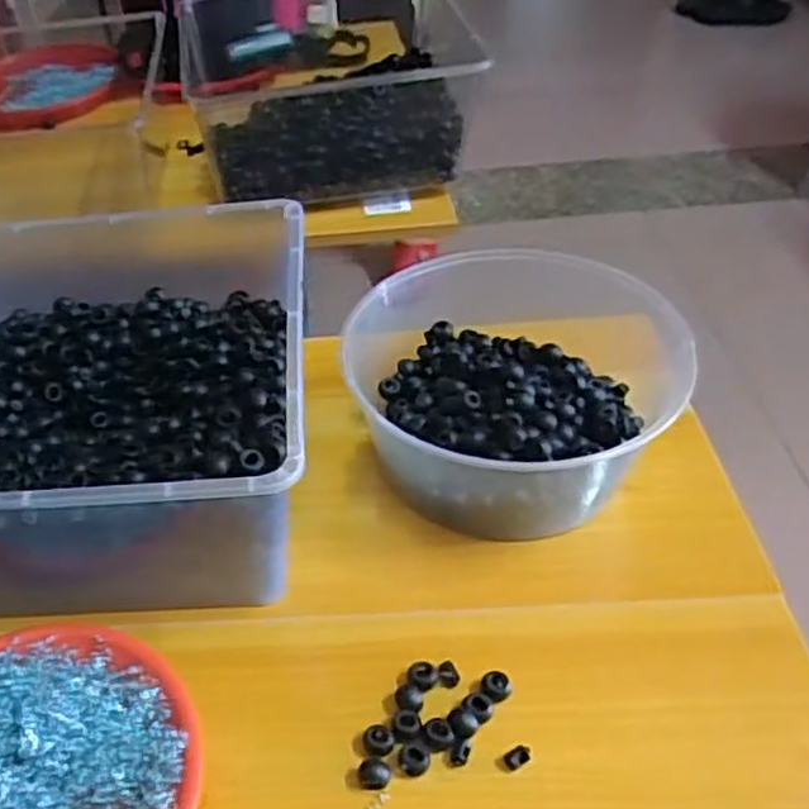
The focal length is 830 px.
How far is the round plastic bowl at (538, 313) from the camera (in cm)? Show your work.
Edges: (340, 370), (697, 370)
True size ~ 25.6 cm
Size in pixels = 697 - 340 = 357 px
Distance = focal length * true size / size in pixels = 830 * 25.6 / 357 = 59.5 cm
